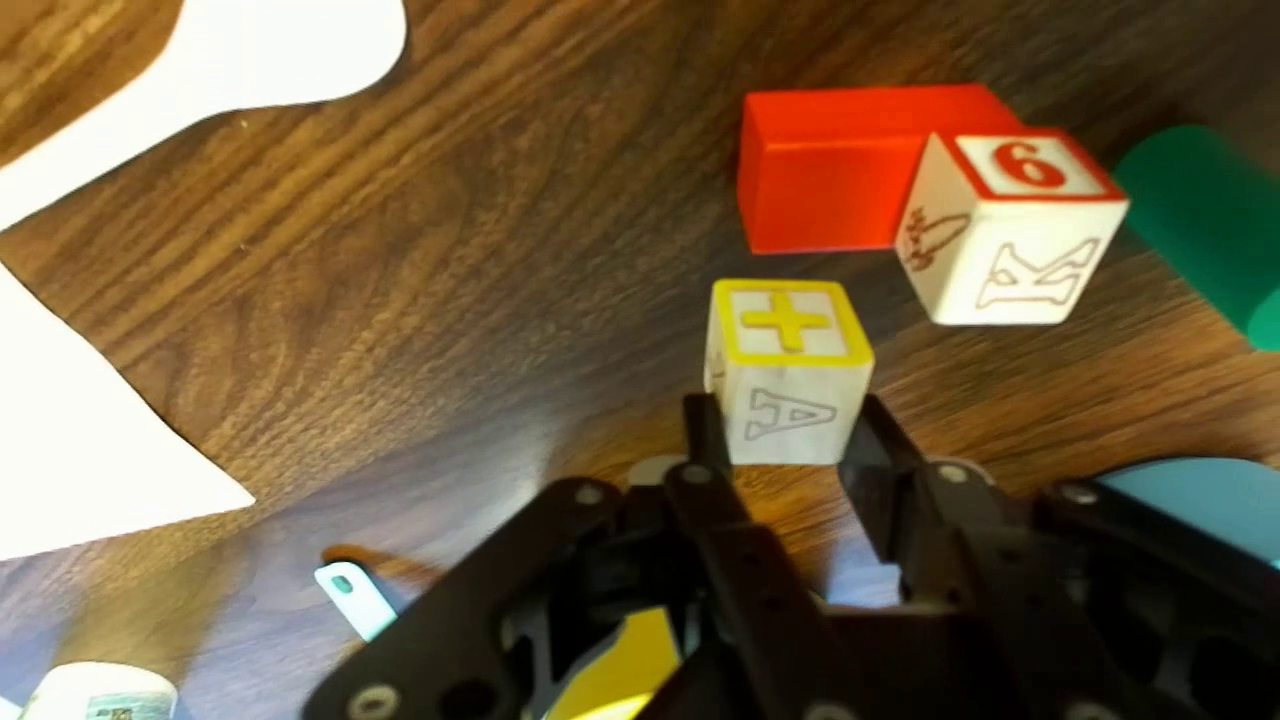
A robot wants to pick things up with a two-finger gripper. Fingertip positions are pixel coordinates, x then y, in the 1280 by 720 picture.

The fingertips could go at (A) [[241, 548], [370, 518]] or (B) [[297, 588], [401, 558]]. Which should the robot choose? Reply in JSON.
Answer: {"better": "B", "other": "misses"}

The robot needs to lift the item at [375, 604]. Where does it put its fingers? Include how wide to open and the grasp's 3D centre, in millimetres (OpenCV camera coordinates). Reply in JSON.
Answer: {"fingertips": [[318, 592], [399, 568]], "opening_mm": 42, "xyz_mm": [-123, 93, 314]}

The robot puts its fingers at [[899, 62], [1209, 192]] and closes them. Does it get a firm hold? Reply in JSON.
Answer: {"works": false, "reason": "blocked"}

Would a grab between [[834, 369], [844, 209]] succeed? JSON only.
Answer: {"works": false, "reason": "slips"}

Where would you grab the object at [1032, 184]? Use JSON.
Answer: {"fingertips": [[876, 282], [924, 74]]}

